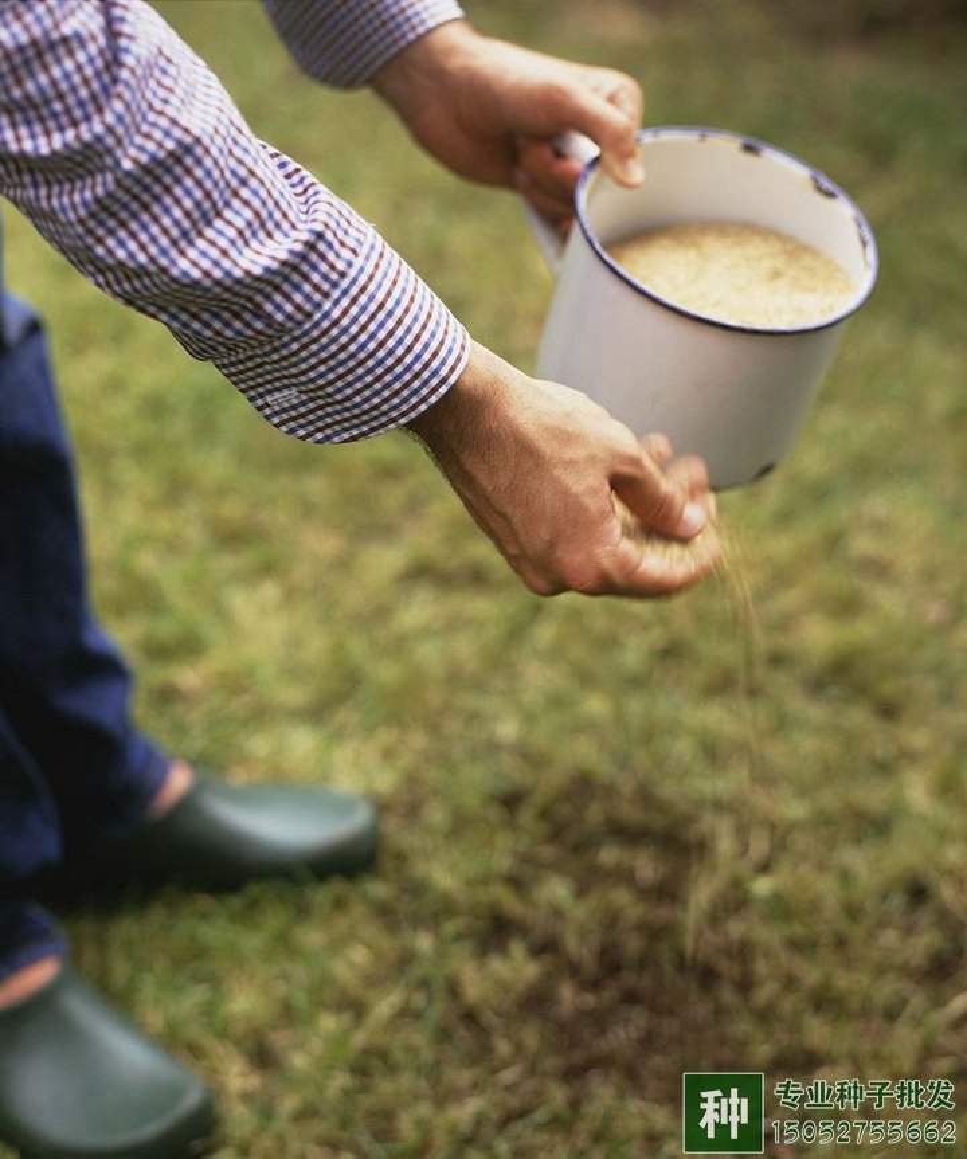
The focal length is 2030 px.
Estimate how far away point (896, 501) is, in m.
1.73
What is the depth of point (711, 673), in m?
1.53
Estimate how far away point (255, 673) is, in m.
1.51
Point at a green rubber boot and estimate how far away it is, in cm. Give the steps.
Position in the image: (227, 841)
Edges: (39, 881), (375, 817)
Apparent size = √((375 − 39)² + (881 − 817)²) = 342 px
Real size ≈ 23.0 cm
Depth = focal length × real size ÷ apparent size = 2030 × 23.0 ÷ 342 = 136.5 cm
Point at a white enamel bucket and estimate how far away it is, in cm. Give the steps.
Position in the image: (676, 341)
Edges: (703, 129), (713, 484)
Apparent size = √((713 − 703)² + (484 − 129)²) = 355 px
Real size ≈ 18.3 cm
Depth = focal length × real size ÷ apparent size = 2030 × 18.3 ÷ 355 = 104.6 cm
